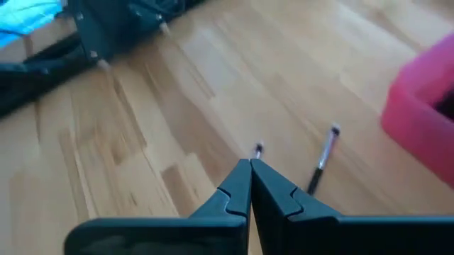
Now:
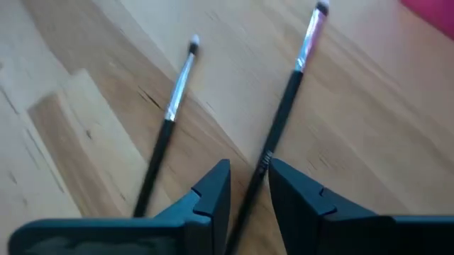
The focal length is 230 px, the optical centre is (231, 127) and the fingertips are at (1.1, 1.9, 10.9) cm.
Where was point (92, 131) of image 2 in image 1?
[197, 189]
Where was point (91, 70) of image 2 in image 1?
[197, 153]
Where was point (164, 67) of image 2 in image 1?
[241, 156]
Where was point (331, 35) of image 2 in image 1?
[342, 148]
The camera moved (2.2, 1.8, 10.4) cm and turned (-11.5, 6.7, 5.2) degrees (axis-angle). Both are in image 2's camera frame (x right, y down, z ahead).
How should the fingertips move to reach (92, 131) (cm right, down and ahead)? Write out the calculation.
Same point in image 1: (197, 189)
Lens distortion: small
With the camera's turn undone = (197, 189) rotated by (11.5, -6.7, -5.2) degrees = (174, 146)
Shift in x = 174 - 92 = 82 px
Pixels from centre = 174 - 231 = -57 px
Depth = (focal length * move right - pixels from centre * move ahead) / shift = (230 * 2.2 - (-57) * 10.4) / 82 = (506 - (-592.8)) / 82 = 1098.8 / 82 = 13.4 cm
Right of the camera = (x - centre x) * depth / focal length = (92 - 231) * 13.4 / 230 = -8.1 cm
Down from the camera = (y - centre y) * depth / focal length = (131 - 127) * 13.4 / 230 = 0.2 cm
Offset = (right, down, depth) - fingertips = (-8.1, 0.2, 13.4) - (1.1, 1.9, 10.9) = (-9.2, -1.7, 2.5) cm
Between the fingers? no
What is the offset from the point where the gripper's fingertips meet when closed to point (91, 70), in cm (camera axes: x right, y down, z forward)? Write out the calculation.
Same point in image 1: (197, 153)
Lens distortion: small
With the camera's turn undone = (197, 153) rotated by (11.5, -6.7, -5.2) degrees = (169, 111)
Shift in x = 169 - 91 = 78 px
Pixels from centre = 169 - 231 = -62 px
Depth = (focal length * move right - pixels from centre * move ahead) / shift = (230 * 2.2 - (-62) * 10.4) / 78 = (506 - (-644.8)) / 78 = 1150.8 / 78 = 14.8 cm
Right of the camera ≈ -9.2 cm
Down from the camera ≈ -3.7 cm
Offset = (right, down, depth) - fingertips = (-9.2, -3.7, 14.8) - (1.1, 1.9, 10.9) = (-10.3, -5.6, 3.9) cm
Between the fingers? no
